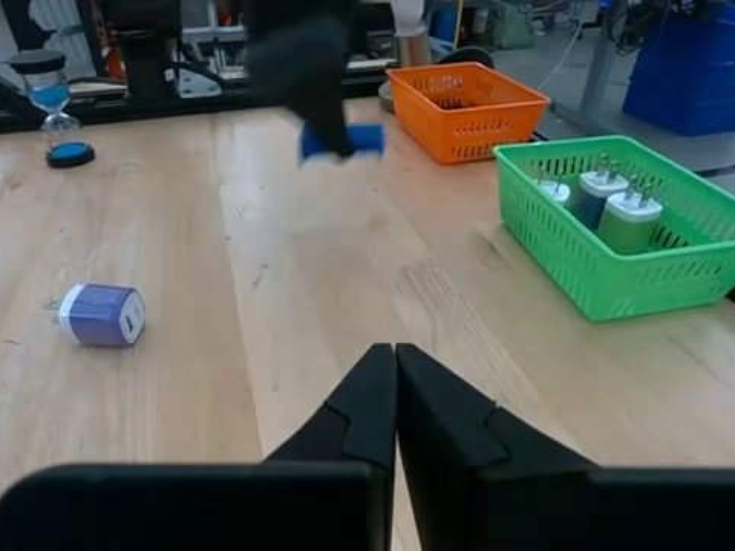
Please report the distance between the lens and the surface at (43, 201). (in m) Approximately 0.419 meters.
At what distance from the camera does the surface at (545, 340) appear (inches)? Approximately 11.4 inches.
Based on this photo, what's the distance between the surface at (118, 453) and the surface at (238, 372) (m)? Approximately 0.069 meters.
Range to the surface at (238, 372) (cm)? Approximately 26.6 centimeters.
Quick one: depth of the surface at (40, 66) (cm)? Approximately 42.8 centimeters.
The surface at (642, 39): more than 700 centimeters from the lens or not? No.
